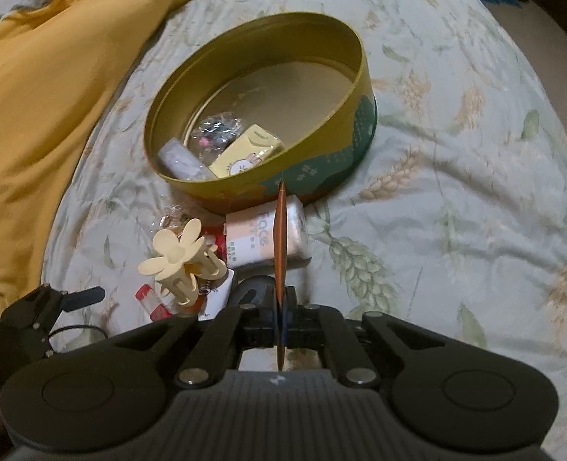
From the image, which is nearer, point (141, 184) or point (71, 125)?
point (141, 184)

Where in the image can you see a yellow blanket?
(43,95)

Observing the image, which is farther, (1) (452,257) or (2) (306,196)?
(2) (306,196)

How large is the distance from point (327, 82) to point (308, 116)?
0.063 m

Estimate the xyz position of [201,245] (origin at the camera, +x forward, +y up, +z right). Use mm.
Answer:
(221, -12, -65)

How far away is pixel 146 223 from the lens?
34.0cm

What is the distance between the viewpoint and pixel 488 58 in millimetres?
264

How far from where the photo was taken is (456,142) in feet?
0.751

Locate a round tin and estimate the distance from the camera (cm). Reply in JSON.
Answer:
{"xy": [365, 133], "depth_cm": 26.5}

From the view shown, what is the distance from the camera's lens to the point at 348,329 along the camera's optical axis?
83 millimetres

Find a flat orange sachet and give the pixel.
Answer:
(280, 244)

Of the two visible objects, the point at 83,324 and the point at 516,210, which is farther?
the point at 83,324

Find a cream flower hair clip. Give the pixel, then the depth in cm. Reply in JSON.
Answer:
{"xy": [181, 256], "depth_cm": 23.8}

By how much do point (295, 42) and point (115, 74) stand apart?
436mm

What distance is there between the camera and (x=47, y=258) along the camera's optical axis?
374 mm

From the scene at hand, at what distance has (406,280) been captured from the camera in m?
0.218

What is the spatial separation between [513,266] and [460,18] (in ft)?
1.375

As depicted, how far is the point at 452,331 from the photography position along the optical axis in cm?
18.6

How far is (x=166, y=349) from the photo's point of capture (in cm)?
6.8

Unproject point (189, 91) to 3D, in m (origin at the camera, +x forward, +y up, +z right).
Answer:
(0.370, 0.204, -0.137)

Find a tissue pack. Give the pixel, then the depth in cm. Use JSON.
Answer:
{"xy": [262, 237], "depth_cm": 25.0}

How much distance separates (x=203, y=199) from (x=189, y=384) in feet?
0.741

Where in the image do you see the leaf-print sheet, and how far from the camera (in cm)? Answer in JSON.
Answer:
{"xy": [453, 210], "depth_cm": 22.1}
